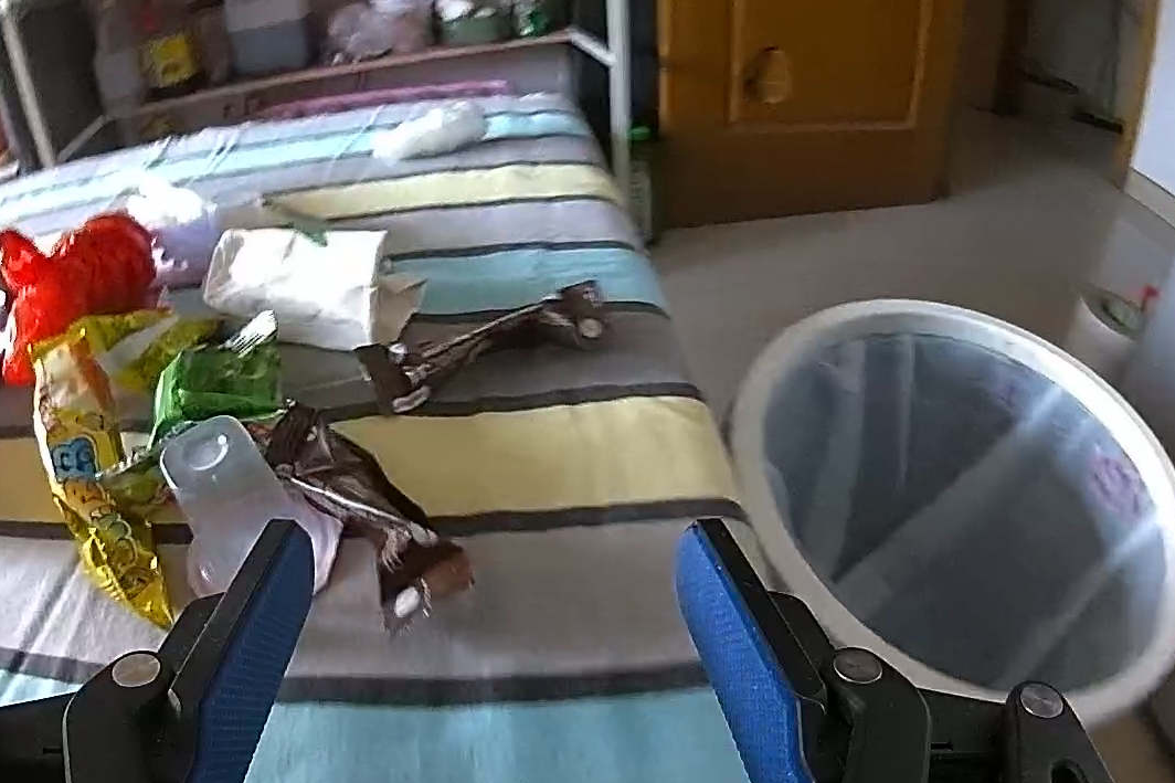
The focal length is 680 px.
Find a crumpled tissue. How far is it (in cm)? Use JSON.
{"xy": [434, 129], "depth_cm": 40.4}
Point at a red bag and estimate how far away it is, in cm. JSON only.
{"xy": [81, 273], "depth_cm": 25.6}
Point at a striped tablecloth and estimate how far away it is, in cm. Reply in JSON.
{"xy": [495, 726], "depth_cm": 13.9}
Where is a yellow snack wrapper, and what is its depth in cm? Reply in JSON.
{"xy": [86, 469], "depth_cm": 19.1}
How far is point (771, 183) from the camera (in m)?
1.33
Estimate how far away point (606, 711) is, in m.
0.14
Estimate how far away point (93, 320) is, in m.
0.23
